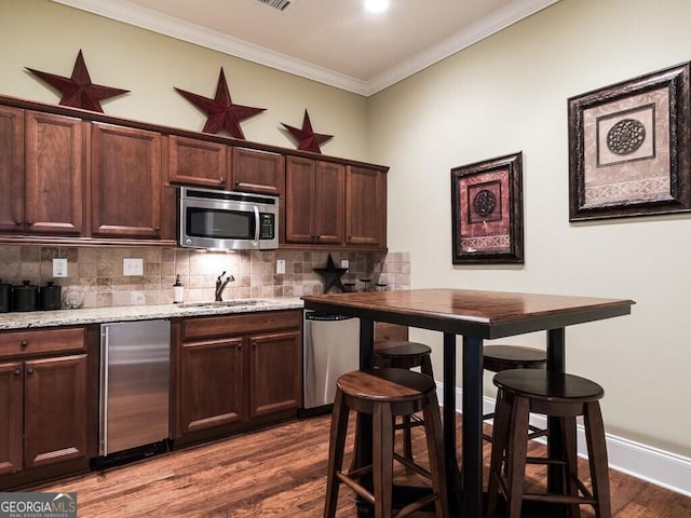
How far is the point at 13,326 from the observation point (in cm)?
211

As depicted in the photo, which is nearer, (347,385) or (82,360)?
(347,385)

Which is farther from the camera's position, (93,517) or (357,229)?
(357,229)

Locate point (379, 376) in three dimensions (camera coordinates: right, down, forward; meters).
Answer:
(0.15, 0.51, 1.79)

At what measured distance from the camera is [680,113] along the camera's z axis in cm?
215

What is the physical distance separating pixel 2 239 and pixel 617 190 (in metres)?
3.55

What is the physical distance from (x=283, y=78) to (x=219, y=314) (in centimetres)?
229

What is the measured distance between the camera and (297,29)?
3275 mm

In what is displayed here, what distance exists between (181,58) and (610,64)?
300 cm

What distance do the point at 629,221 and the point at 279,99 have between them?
2.93 meters

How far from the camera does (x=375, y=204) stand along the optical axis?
404 centimetres

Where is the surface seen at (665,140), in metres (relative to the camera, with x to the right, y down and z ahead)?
(1.72, -0.64, 2.21)

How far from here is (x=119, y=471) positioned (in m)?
2.40

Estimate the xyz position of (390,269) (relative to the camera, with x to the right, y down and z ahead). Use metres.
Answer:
(0.45, 0.10, 4.09)

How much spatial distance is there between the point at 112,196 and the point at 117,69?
3.32ft

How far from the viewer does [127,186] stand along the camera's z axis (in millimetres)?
2725

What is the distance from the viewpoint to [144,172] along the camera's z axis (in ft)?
9.11

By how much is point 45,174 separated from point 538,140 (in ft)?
10.4

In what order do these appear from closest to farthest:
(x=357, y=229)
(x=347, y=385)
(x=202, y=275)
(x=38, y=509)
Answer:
(x=347, y=385) < (x=38, y=509) < (x=202, y=275) < (x=357, y=229)

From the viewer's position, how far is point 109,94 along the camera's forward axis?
2.90 metres

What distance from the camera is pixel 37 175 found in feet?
7.97

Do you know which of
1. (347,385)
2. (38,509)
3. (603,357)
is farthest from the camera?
(603,357)

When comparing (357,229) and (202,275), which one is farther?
(357,229)
